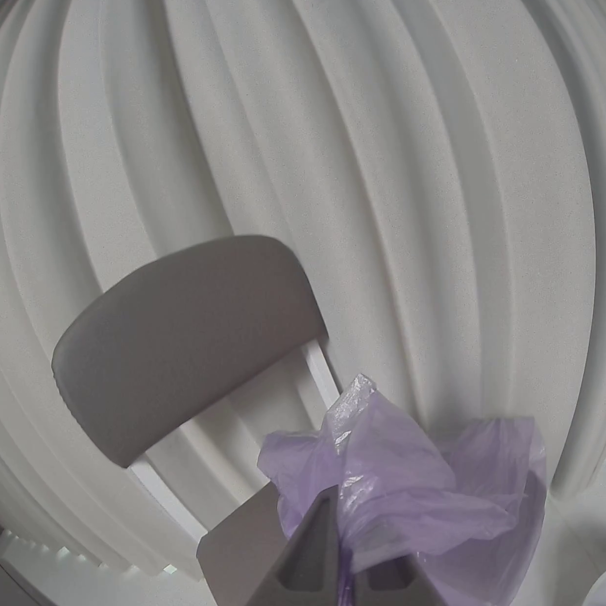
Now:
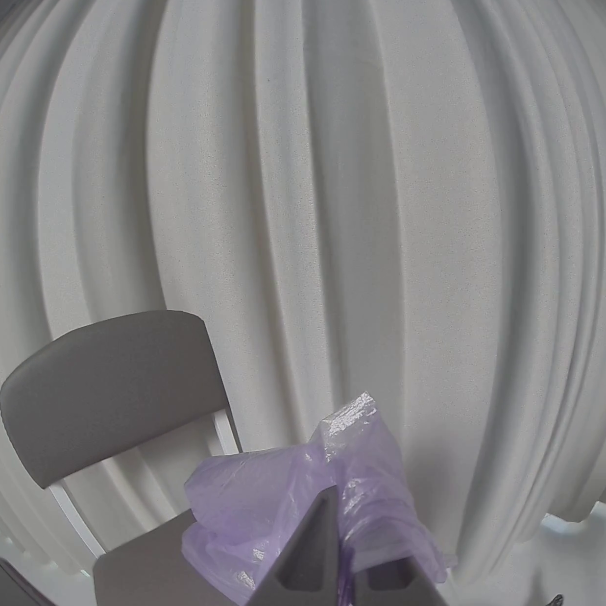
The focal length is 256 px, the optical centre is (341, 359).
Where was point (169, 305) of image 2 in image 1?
[238, 232]
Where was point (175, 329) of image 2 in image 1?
[257, 256]
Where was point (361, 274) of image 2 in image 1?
[468, 154]
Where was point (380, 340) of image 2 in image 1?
[490, 223]
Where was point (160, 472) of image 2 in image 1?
[256, 425]
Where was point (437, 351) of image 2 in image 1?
[539, 232]
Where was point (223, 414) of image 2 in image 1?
[315, 346]
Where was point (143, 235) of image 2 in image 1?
[199, 170]
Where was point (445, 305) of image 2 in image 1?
[539, 185]
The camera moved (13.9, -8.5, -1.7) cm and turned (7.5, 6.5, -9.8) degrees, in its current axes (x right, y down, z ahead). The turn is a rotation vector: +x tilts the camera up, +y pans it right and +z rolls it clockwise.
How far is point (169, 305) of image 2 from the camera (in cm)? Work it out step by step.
Same point in image 1: (238, 232)
Lens distortion: too large to triangulate
Depth ~ 41.9 cm
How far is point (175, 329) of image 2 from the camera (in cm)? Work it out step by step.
Same point in image 1: (257, 256)
Lens distortion: too large to triangulate
Depth ~ 39.2 cm
